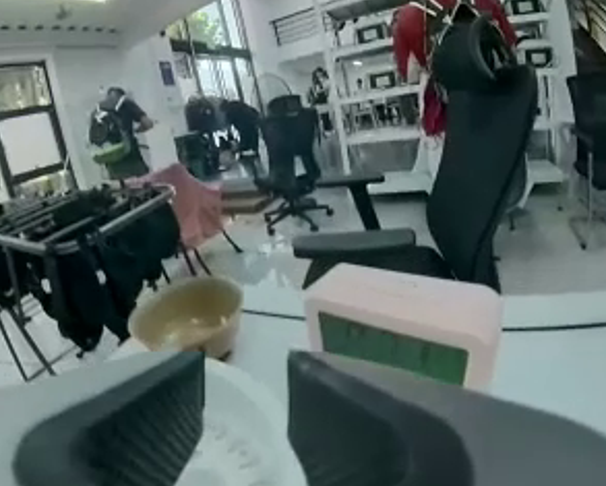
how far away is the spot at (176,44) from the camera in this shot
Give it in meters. Roughly 4.363 m
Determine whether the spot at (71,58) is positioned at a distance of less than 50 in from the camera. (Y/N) N
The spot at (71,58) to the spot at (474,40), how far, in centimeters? Roughly 456.5 cm
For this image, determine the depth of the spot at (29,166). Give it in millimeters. Roughly 2870 mm
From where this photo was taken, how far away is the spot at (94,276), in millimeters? Roughly 574 mm
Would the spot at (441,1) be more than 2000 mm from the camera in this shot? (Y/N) N
